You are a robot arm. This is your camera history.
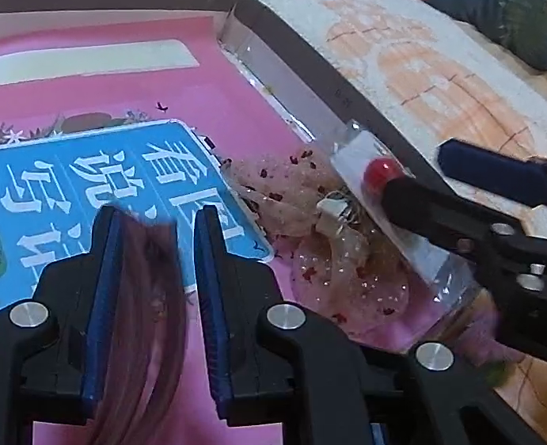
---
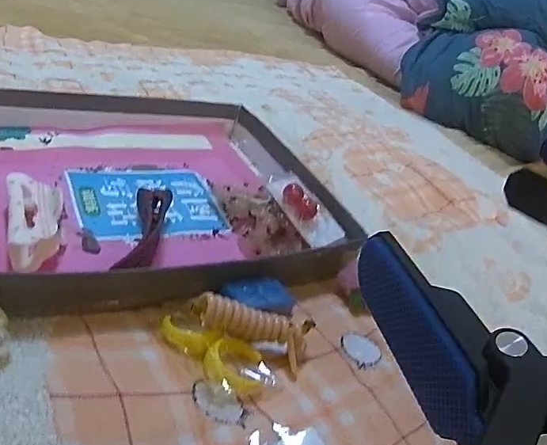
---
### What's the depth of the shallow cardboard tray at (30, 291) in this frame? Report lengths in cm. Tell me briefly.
Maybe 23.8 cm.

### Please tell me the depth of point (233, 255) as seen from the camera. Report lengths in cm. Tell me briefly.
37.0 cm or so.

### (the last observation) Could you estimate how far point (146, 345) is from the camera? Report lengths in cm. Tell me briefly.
Roughly 27.2 cm.

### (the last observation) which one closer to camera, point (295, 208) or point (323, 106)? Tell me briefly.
Point (295, 208).

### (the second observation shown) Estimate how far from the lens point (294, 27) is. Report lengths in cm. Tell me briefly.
Somewhere near 122.9 cm.

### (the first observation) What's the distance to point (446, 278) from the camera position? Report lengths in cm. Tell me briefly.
19.8 cm or so.

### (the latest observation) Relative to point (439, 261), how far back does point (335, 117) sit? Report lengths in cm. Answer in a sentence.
My estimate is 22.3 cm.

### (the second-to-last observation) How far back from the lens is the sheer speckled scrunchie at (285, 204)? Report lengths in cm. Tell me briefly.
Looks like 19.7 cm.

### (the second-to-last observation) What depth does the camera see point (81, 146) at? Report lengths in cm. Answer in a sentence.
Point (81, 146) sits about 18.9 cm away.

